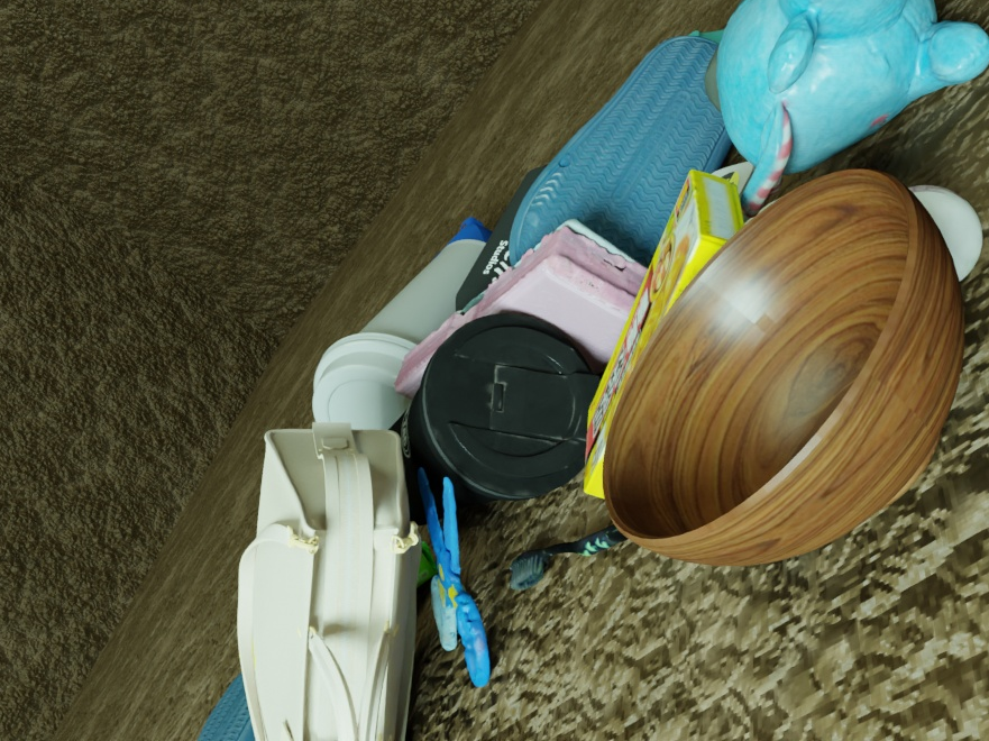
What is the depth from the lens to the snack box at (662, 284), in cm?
49.8
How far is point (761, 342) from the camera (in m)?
0.32
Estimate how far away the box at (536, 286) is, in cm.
66.6
